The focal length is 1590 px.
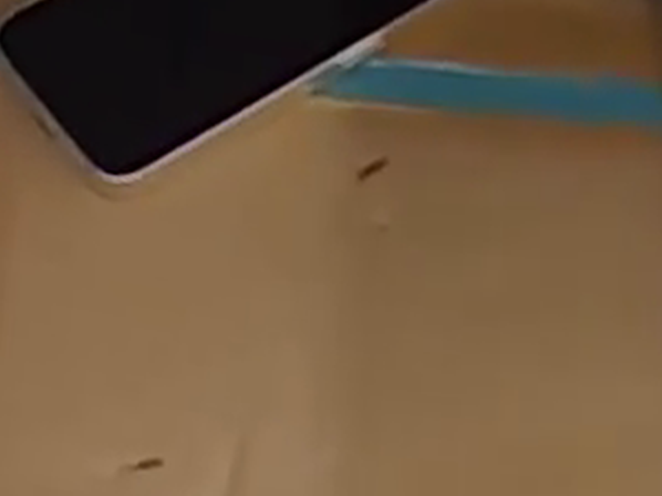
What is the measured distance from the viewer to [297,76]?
1.570 ft

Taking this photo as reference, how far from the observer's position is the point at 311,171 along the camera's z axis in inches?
19.16

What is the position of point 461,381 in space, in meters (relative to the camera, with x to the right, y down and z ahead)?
(0.037, 0.038, 0.455)

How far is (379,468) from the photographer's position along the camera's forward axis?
444 millimetres

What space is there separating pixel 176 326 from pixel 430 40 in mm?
131

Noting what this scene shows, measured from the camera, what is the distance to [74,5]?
485 mm

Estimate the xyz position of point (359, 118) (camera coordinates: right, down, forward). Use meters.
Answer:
(0.009, -0.041, 0.507)

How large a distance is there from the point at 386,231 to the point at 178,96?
7.3 cm

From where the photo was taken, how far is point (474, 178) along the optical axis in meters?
0.493

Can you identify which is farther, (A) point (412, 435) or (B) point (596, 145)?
(B) point (596, 145)

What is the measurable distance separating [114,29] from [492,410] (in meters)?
0.161

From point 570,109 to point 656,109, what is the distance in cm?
2.8

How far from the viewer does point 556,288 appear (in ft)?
1.531

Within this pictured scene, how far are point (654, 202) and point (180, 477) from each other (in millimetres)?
169

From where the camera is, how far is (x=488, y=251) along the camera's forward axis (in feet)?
1.556

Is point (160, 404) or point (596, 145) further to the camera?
point (596, 145)

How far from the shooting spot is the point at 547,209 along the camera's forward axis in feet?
1.593

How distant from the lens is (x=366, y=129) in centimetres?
50.6

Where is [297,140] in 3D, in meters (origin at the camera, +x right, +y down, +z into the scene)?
(-0.010, -0.033, 0.491)
